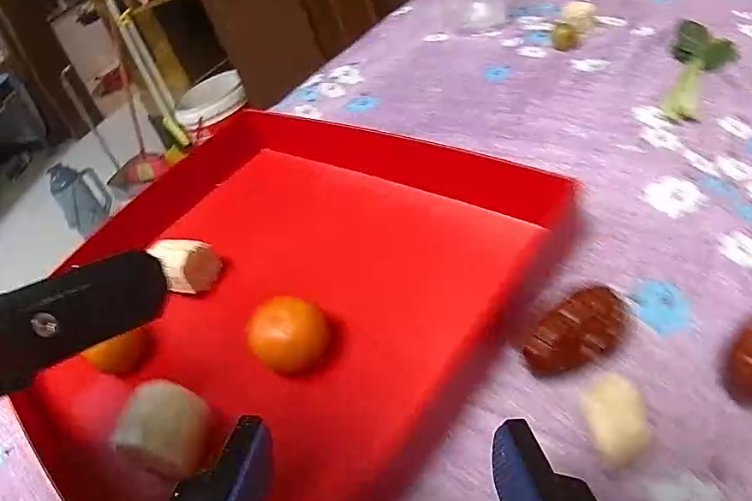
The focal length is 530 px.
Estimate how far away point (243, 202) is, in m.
0.321
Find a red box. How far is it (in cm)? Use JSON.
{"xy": [422, 247], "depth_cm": 25.3}
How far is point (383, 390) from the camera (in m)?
0.206
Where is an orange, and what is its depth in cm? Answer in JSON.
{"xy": [289, 333], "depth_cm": 20.8}
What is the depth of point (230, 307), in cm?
25.9
